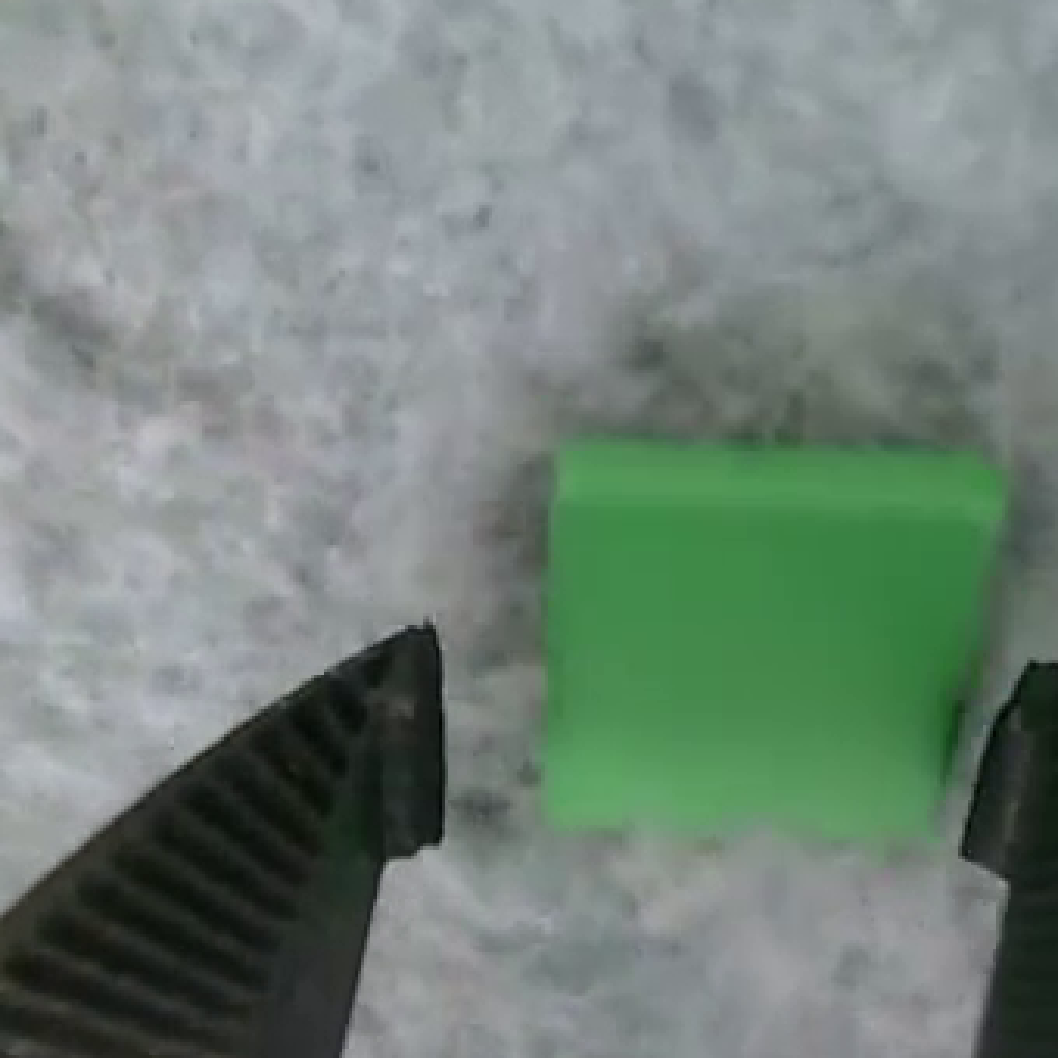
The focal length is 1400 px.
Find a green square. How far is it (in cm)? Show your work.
Pixel: (767, 608)
Edges: (550, 634), (979, 649)
Apparent span = √((979 − 550)² + (649 − 634)²) = 429 px
Real span ≈ 3.5 cm
Distance = focal length × real span / apparent span = 1400 × 3.5 / 429 = 11.4 cm
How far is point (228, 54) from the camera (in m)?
0.102
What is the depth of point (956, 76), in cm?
10.1
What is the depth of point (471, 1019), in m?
0.146
